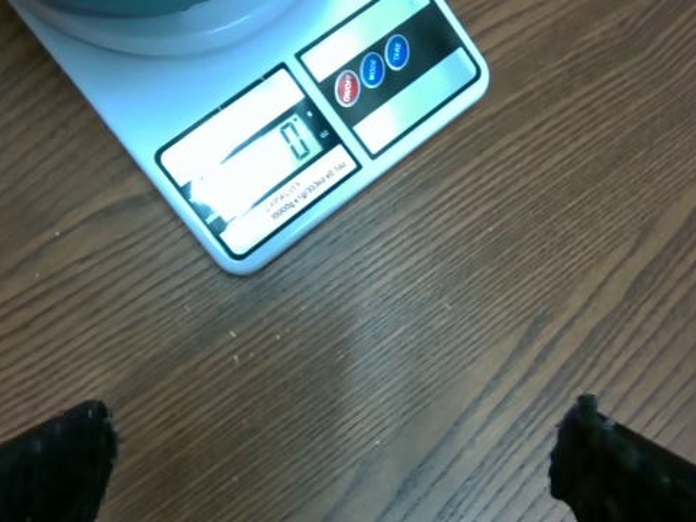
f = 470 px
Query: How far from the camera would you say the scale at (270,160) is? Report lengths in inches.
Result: Around 7.8 in.
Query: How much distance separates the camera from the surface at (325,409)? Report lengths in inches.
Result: Around 8.2 in.
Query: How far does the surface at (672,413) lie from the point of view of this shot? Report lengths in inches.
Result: Around 9.0 in.
